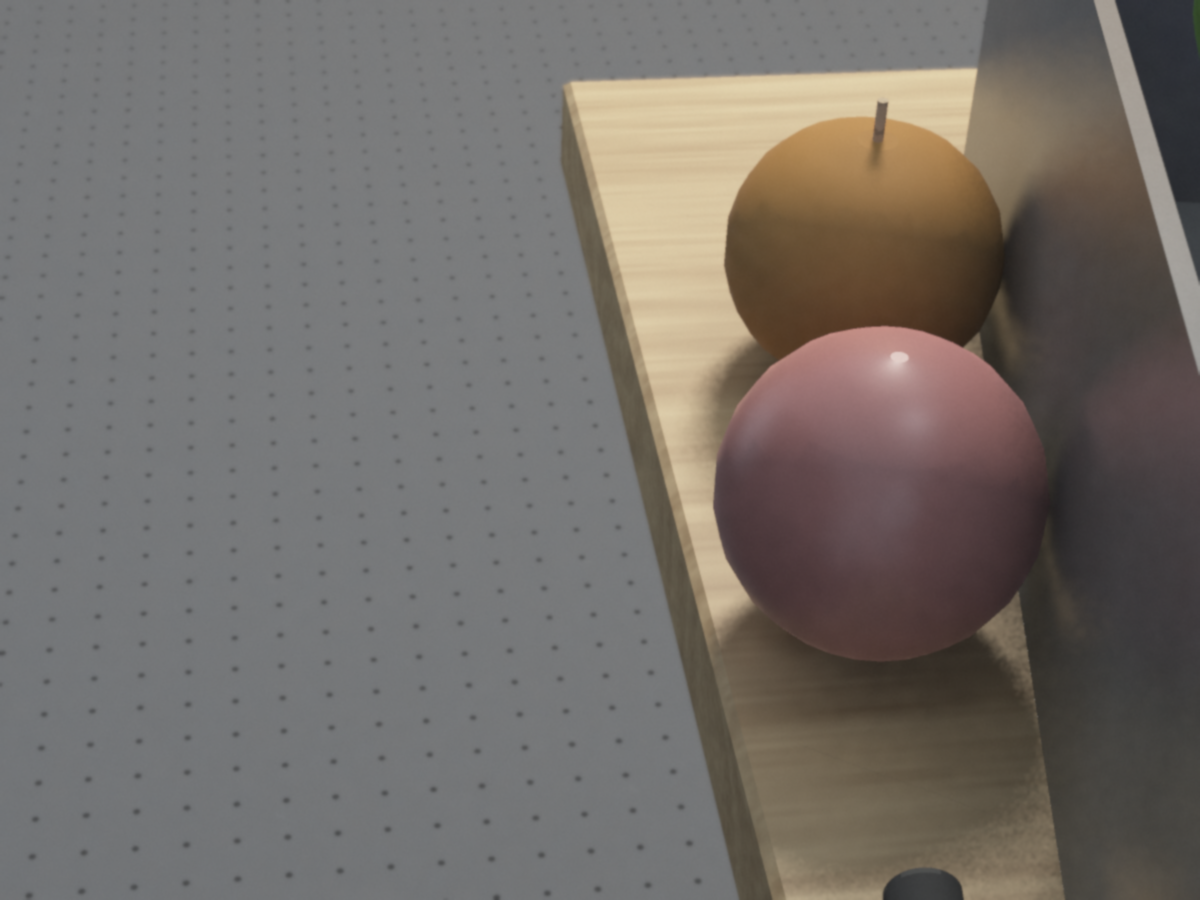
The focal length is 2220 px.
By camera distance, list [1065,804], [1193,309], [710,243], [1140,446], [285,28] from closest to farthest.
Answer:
[1193,309], [1140,446], [1065,804], [710,243], [285,28]

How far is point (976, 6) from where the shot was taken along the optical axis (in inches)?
88.54

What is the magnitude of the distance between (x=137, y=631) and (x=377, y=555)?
0.174m

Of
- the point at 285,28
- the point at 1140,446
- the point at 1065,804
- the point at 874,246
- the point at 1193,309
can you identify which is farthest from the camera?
the point at 285,28

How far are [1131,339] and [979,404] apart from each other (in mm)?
47

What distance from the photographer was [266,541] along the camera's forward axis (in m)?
1.548

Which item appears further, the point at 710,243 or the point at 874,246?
the point at 710,243

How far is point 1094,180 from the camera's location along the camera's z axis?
0.419m

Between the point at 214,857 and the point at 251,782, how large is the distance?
0.207ft

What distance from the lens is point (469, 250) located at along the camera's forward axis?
1.853 meters

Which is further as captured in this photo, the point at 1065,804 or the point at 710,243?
the point at 710,243

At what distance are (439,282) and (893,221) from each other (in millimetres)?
1340

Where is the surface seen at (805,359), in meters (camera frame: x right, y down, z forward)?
(0.040, -0.018, 0.432)

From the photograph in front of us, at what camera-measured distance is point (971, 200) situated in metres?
0.500

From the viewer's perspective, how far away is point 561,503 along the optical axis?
1.593 metres

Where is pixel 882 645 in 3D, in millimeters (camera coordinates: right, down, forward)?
(55, 38, 429)

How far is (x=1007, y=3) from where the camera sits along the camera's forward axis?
0.537 metres

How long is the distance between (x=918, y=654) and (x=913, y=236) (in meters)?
0.104

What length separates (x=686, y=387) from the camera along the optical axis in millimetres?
528

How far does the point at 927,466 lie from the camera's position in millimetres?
412

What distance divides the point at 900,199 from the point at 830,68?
1.676 meters

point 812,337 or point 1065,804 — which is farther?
point 812,337

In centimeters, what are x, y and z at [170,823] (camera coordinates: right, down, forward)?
(-25.9, 22.5, 133.8)
